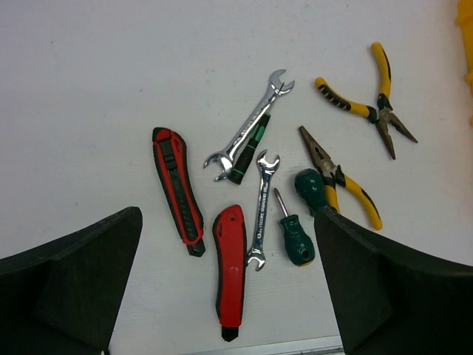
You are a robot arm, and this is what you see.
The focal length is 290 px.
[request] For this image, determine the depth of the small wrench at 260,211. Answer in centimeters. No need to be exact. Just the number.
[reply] 36
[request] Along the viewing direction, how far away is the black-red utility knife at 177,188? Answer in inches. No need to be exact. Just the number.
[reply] 13
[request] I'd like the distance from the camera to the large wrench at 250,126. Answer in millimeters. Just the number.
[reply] 365
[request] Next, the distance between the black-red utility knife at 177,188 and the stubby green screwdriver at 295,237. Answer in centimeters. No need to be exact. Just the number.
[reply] 15
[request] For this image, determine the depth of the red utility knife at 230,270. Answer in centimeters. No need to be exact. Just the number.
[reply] 33
